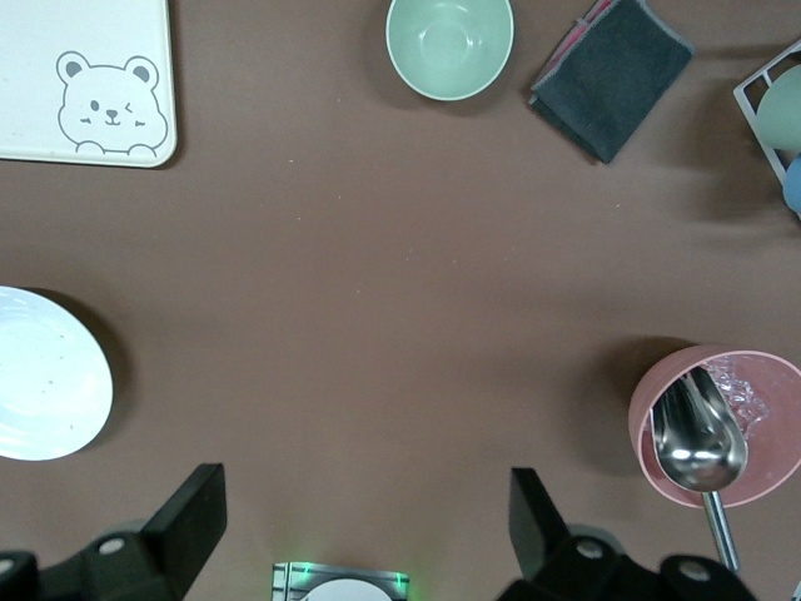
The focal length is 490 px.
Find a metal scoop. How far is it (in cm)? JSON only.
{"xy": [698, 443], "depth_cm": 54.9}
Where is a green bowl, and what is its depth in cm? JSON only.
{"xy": [448, 46], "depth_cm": 49.3}
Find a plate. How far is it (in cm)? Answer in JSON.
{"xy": [56, 391], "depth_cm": 60.4}
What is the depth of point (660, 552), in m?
0.69
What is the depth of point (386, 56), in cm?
50.6
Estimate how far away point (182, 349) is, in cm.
59.6
